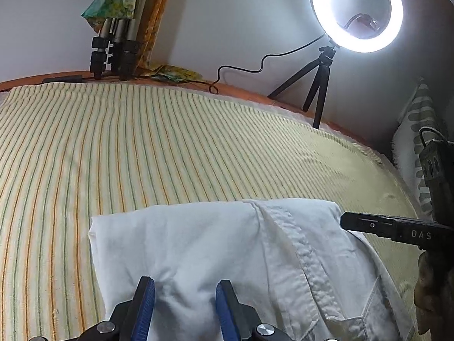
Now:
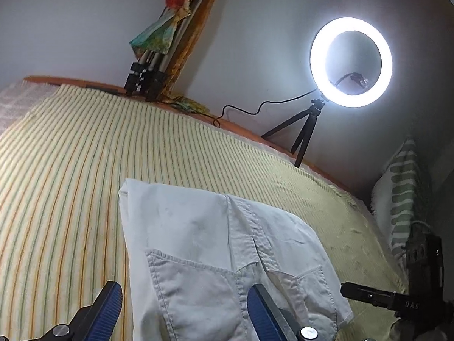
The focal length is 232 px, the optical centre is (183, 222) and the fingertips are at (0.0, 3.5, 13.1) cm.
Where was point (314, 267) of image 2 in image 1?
[373, 283]
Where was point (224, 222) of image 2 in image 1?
[257, 255]
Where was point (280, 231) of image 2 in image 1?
[329, 240]
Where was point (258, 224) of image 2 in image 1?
[306, 244]
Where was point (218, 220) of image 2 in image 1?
[249, 253]
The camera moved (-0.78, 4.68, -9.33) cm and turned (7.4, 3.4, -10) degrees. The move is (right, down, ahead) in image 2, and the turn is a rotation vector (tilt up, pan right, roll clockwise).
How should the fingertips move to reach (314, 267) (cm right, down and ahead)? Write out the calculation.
Same point in image 1: (373, 283)
Lens distortion: too large to triangulate
Estimated depth: about 24.0 cm
Right of the camera: about 15.5 cm
Down from the camera: about 5.3 cm
Offset = (right, down, depth) - fingertips = (15.5, 5.3, 24.0) - (0.0, 3.5, 13.1) = (15.5, 1.8, 10.9) cm
Would the fingertips close on that exact spot? no
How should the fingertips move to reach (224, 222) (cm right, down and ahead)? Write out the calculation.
Same point in image 1: (257, 255)
Lens distortion: small
With the camera's turn undone = (257, 255) rotated by (-7.4, -3.4, 10) degrees = (235, 297)
Disparity in y = 297 - 222 = 75 px
Pixels from centre = 297 - 222 = 75 px
Depth = (focal length * move down - pixels from centre * move ahead) / disparity = (232 * 4.68 - 75 * (-9.33)) / 75 = (1085.76 - (-699.75)) / 75 = 1785.51 / 75 = 23.8 cm
Right of the camera = (x - centre x) * depth / focal length = (224 - 183) * 23.8 / 232 = 4.2 cm
Down from the camera = (y - centre y) * depth / focal length = (222 - 222) * 23.8 / 232 = 0.0 cm
Offset = (right, down, depth) - fingertips = (4.2, 0.0, 23.8) - (0.0, 3.5, 13.1) = (4.2, -3.5, 10.7) cm
Would the fingertips close on that exact spot? no
